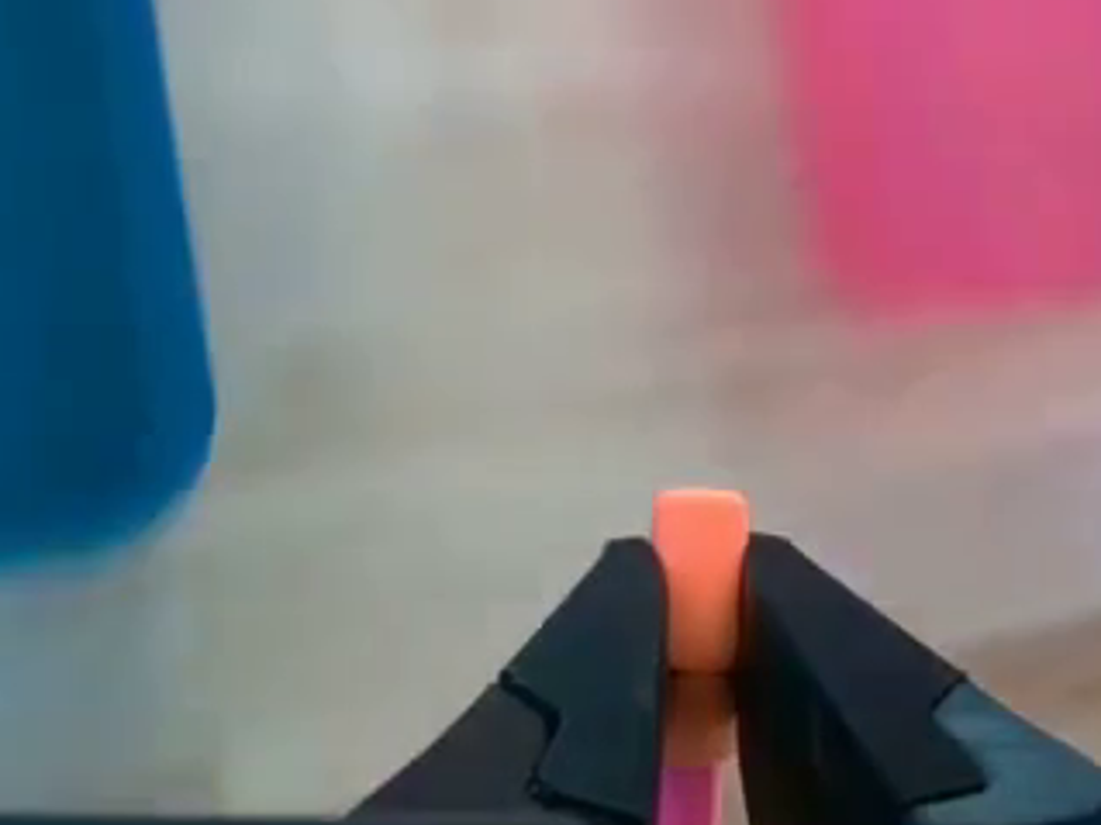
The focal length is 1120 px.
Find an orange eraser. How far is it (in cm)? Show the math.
Pixel: (702, 516)
Edges: (700, 491), (700, 671)
Apparent size = 671 - 491 = 180 px
Actual size ~ 1.6 cm
Distance from the camera = focal length * actual size / apparent size = 1120 * 1.6 / 180 = 10.0 cm
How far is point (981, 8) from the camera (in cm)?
29.2
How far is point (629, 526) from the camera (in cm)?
24.5
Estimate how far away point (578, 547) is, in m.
0.240
